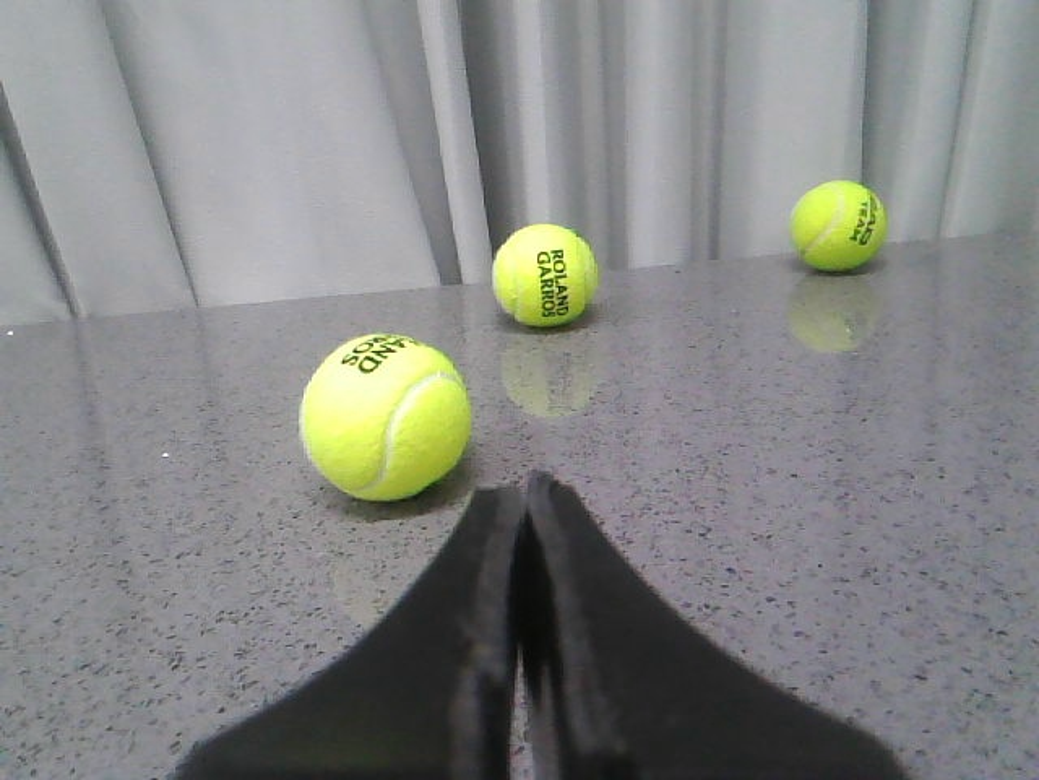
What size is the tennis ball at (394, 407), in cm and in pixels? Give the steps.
True span ≈ 6.7 cm
Endpoints: (325, 476), (446, 356)
Span in pixels = sqrt((446 - 325)^2 + (476 - 356)^2) = 170 px
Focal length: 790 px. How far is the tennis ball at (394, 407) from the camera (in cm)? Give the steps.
Depth = focal length * true span / span in pixels = 790 * 6.7 / 170 = 31.1 cm
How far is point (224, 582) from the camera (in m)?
0.29
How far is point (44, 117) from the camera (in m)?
0.59
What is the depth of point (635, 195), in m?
0.65
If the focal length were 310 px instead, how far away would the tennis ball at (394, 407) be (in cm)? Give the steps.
Depth = focal length * true span / span in pixels = 310 * 6.7 / 170 = 12.2 cm
